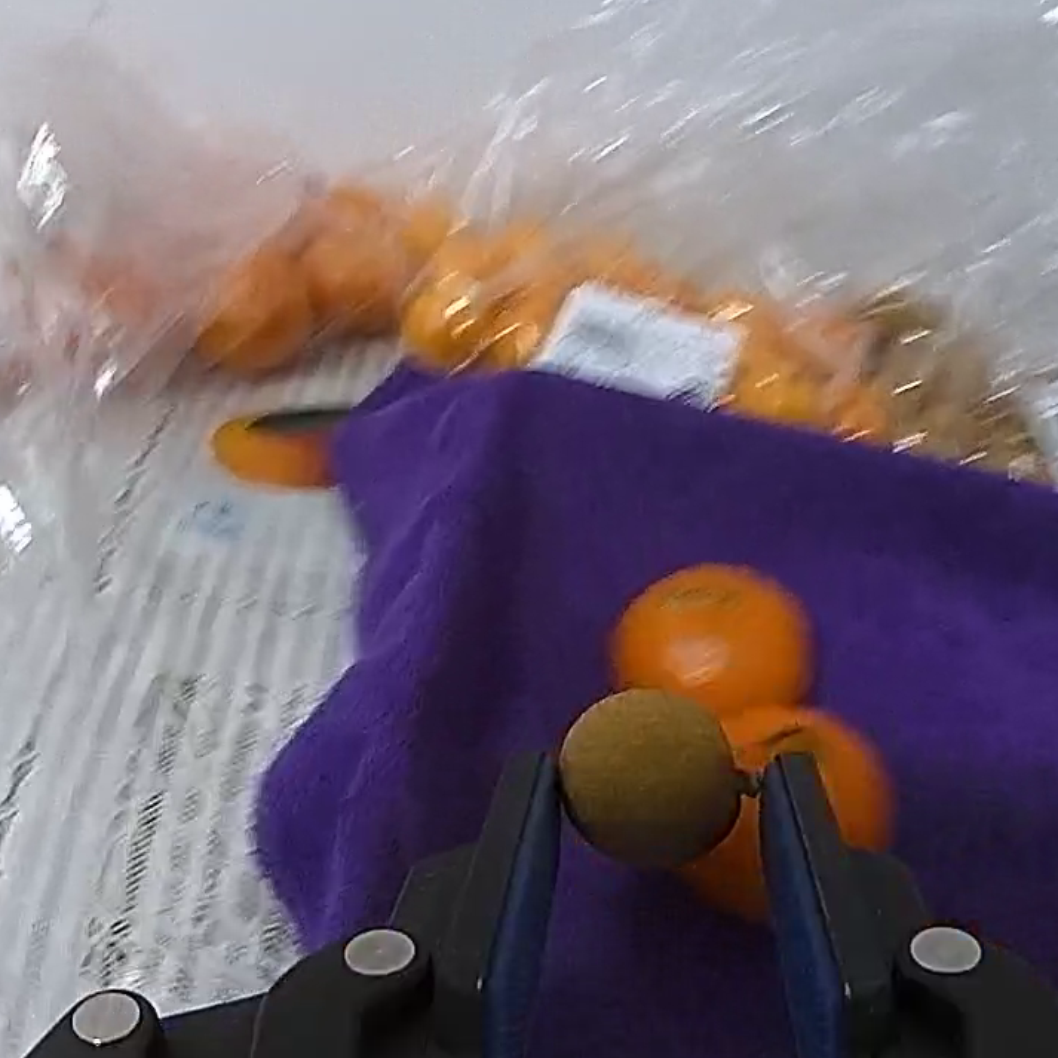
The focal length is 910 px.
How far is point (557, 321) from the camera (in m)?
0.286
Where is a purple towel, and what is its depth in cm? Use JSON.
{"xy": [1045, 615], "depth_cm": 26.2}
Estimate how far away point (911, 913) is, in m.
0.085
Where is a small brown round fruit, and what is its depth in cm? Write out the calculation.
Location: (652, 779)
Edge pixels: (602, 699), (696, 859)
Size in the image = √((696 - 602)² + (859 - 699)²) = 186 px
Physical size ≈ 2.5 cm
Depth = focal length · physical size / size in the image = 910 · 2.5 / 186 = 12.2 cm
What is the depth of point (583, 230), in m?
0.297
